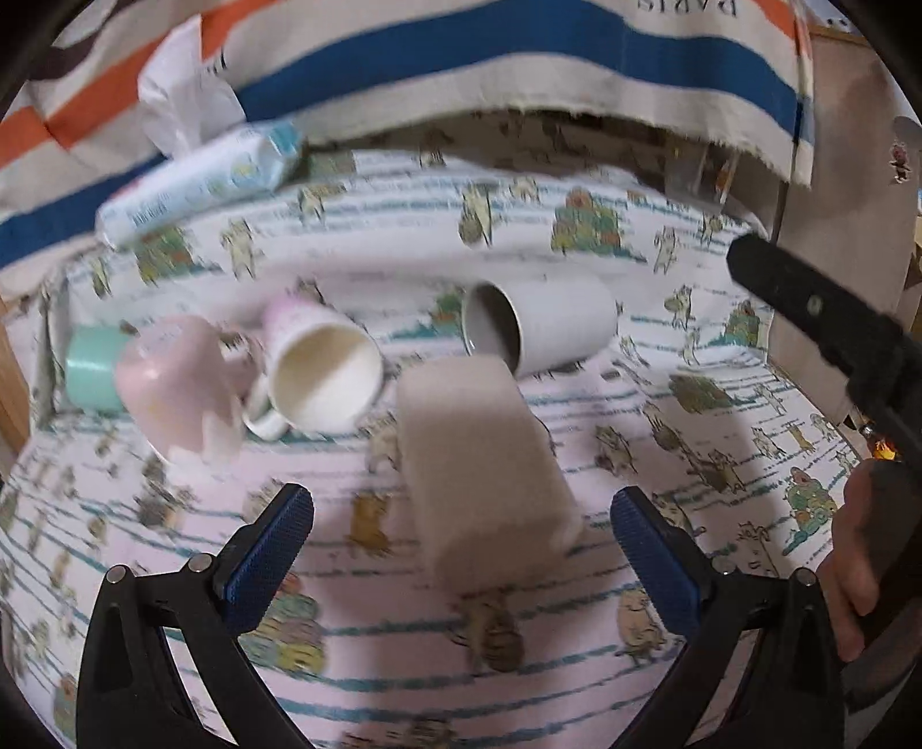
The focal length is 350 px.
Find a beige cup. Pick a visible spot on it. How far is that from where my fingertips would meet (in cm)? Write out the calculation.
Where the fingertips would meet: pixel (458, 477), depth ~ 13.1 cm
Beige cup: pixel (479, 456), depth ~ 14.9 cm
Forward = object depth - fingertip depth = 14.9 - 13.1 = 1.8 cm
Right of the fingertips ~ 0.9 cm
Down from the fingertips ~ -0.4 cm
Straight-line distance = sqrt(forward**2 + right**2 + down**2) = sqrt(1.8**2 + 0.9**2 + (-0.4)**2) = 2.1 cm
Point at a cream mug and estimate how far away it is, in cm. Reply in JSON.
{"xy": [323, 375], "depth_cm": 27.2}
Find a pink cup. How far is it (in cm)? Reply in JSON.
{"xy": [173, 386], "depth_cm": 15.5}
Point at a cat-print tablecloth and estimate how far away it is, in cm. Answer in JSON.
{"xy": [663, 404], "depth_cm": 26.7}
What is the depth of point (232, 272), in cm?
24.4
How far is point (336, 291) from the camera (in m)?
0.284
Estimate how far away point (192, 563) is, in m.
0.060
